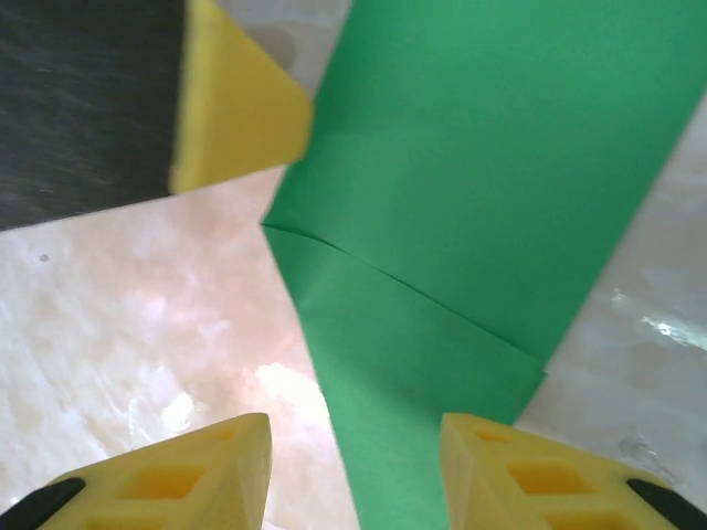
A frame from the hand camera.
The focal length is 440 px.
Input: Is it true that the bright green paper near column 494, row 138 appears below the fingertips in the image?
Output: no
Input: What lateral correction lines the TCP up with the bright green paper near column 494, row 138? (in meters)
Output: 0.037 meters to the right
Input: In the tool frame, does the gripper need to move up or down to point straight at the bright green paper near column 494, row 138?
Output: up
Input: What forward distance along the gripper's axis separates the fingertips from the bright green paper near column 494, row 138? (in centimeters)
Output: 5.2 centimeters
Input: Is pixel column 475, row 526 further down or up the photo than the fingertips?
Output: down
